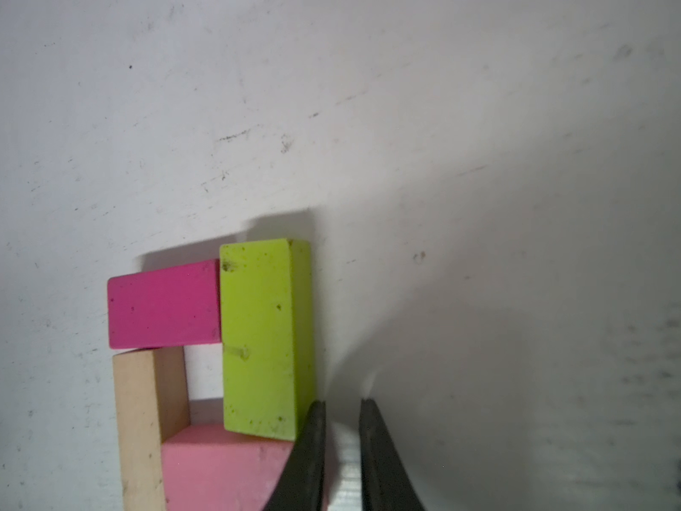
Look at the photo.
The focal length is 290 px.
> Give me the range from the camera to the pink block near (219, 469). In mm, please. Tell me briefly.
Estimated at 101 mm.
> Please tell me the depth of the lime-green block near (265, 337) as seen from the camera. In mm, please. Tell me briefly.
The lime-green block near (265, 337) sits about 96 mm away.
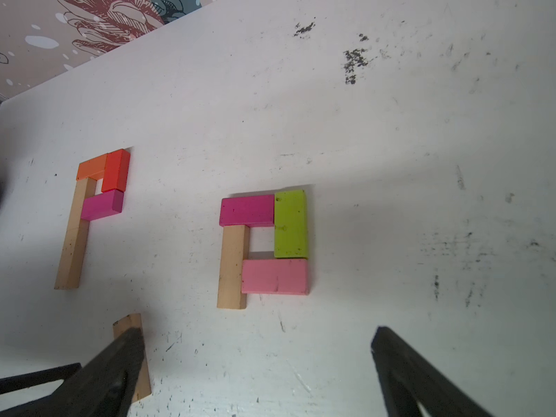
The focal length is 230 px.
> Give me the range from the camera to the short tan stem near (232, 267). In mm, please. Tell me briefly.
Estimated at 225 mm.
> Please tell me the depth of the cooker-side magenta block near (102, 204) as seen from the camera. In mm, please. Tell me briefly.
The cooker-side magenta block near (102, 204) sits about 301 mm away.
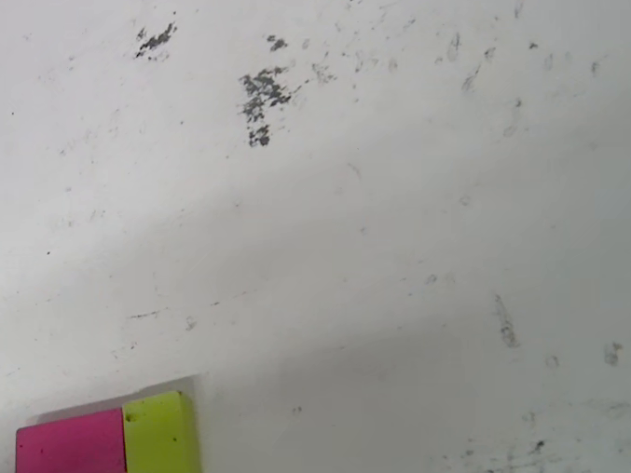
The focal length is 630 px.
> Give me the range from the camera to the spot at (432, 153). In mm, please. Tell me briefly.
Estimated at 324 mm.
> Please tell me the depth of the spot at (310, 447) as seen from the camera. In mm, please. Tell me briefly.
The spot at (310, 447) sits about 270 mm away.
